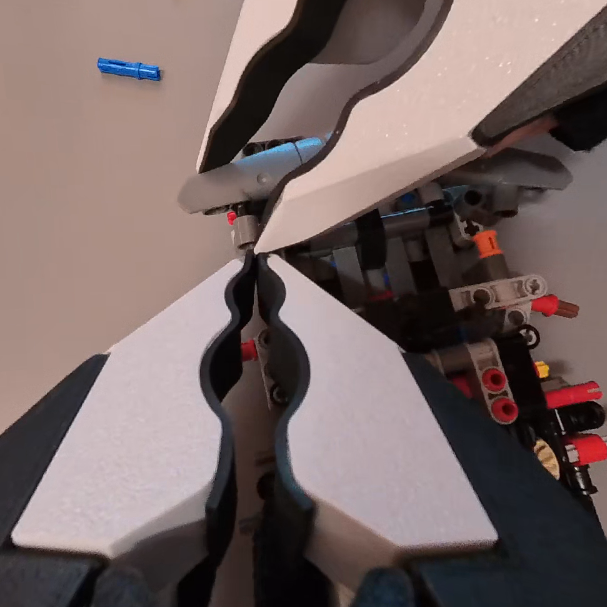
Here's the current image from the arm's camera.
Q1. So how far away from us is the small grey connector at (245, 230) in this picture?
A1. 14.6 centimetres.

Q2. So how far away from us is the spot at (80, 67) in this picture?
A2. 19.4 centimetres.

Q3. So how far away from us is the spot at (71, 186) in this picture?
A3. 18.1 centimetres.

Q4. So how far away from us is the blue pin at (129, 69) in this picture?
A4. 19.1 centimetres.

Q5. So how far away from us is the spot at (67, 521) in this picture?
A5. 6.3 centimetres.

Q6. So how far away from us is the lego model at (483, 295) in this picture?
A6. 15.7 centimetres.

